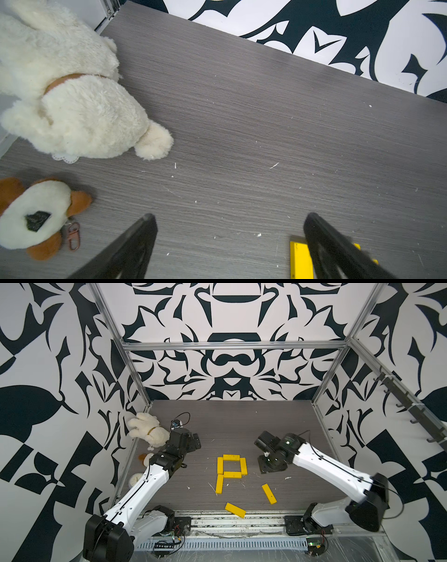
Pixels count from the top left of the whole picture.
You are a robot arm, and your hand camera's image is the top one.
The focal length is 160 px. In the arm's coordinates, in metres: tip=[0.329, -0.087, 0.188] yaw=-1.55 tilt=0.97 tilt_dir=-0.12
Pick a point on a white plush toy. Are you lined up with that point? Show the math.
White plush toy: at (72, 108)
Going straight down, the gripper lands at: (203, 222)
Offset right in the picture ≈ -0.167 m
Offset up in the picture ≈ 0.109 m
Picture right, in the arm's axes = (cos(yaw), sin(yaw)) = (cos(-1.55), sin(-1.55)) = (0.021, -1.000)
Picture up, in the arm's axes = (-sin(yaw), cos(yaw)) = (1.000, 0.021)
Move = offset right · picture right + offset up · picture up = -0.167 · (0.021, -1.000) + 0.109 · (1.000, 0.021) = (0.105, 0.169) m
Target = tip + move = (0.329, -0.087) + (0.105, 0.169) = (0.434, 0.082) m
Distance to move = √(0.105² + 0.169²) = 0.199 m
Lined up (within 0.02 m)? 0.199 ≥ 0.02, so no
